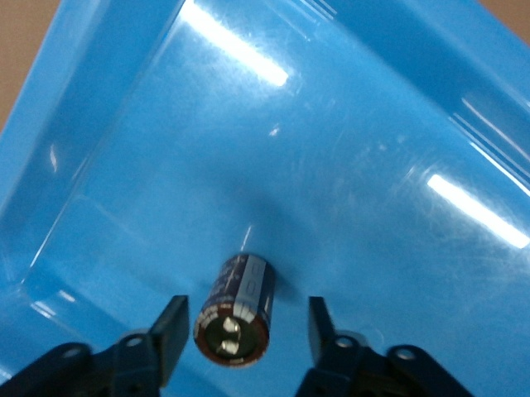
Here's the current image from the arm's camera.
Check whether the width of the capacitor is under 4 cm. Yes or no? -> yes
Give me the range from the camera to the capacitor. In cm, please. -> 13 cm
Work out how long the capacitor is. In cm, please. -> 5 cm
